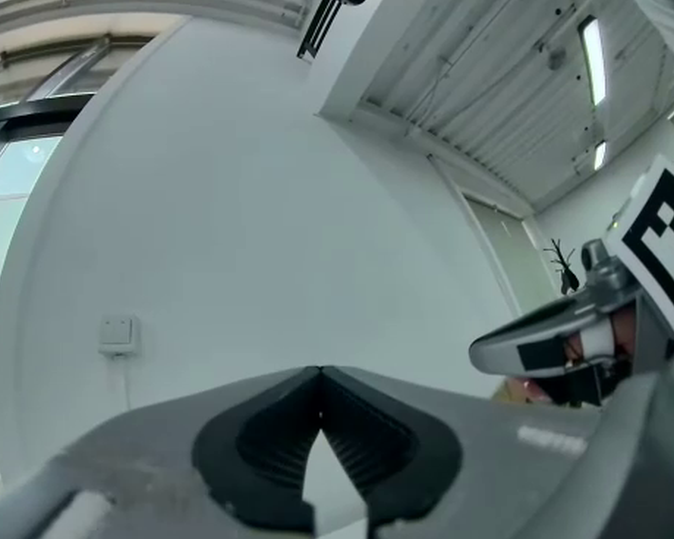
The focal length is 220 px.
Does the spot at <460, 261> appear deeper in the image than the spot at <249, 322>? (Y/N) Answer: Y.
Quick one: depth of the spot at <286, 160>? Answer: The range from the camera to the spot at <286, 160> is 0.828 metres.
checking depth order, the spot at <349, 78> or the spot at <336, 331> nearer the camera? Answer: Comparing the spot at <349, 78> with the spot at <336, 331>, the nearer to the camera is the spot at <336, 331>.
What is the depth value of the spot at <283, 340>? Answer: Measured from the camera, the spot at <283, 340> is 0.535 metres away.
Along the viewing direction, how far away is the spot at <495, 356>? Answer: The camera is separated from the spot at <495, 356> by 0.136 metres.
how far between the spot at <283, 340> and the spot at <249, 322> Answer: Measured in 3D, the distance from the spot at <283, 340> to the spot at <249, 322> is 0.095 metres.
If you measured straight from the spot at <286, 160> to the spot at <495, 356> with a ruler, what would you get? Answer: The estimated distance from the spot at <495, 356> to the spot at <286, 160> is 0.918 metres.
